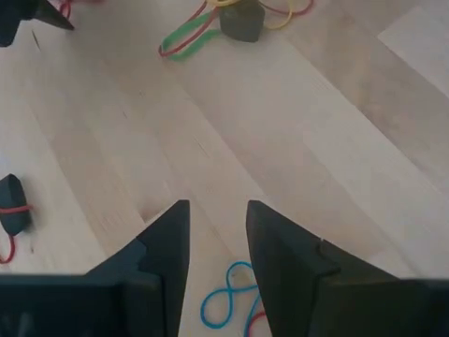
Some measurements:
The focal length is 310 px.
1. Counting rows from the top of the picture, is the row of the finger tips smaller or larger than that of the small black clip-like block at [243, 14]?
Larger.
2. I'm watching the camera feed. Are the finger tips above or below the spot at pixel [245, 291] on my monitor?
Above.
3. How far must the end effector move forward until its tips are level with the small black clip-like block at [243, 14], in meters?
0.179 metres.
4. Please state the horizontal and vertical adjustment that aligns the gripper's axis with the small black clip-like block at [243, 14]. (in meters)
Right: 0.033 metres, up: 0.085 metres.
